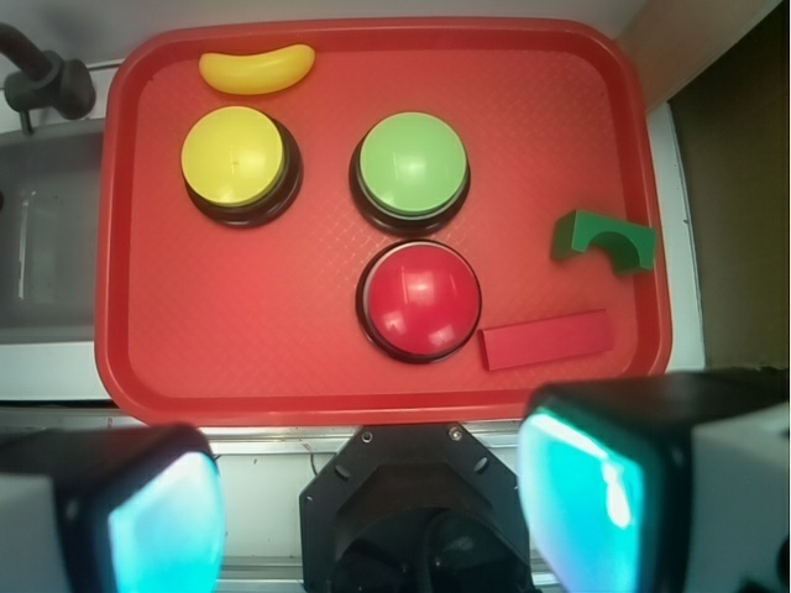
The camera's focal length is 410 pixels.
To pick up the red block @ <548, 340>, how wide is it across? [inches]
The red block @ <548, 340>: about 1.2in.
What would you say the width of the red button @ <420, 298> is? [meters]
Maybe 0.081m.
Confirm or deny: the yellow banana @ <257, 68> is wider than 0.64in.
Yes.
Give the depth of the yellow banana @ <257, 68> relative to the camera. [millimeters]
I'd estimate 288mm.
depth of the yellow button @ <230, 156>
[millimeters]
Maybe 267mm.
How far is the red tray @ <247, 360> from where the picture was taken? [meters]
0.289m, roughly.
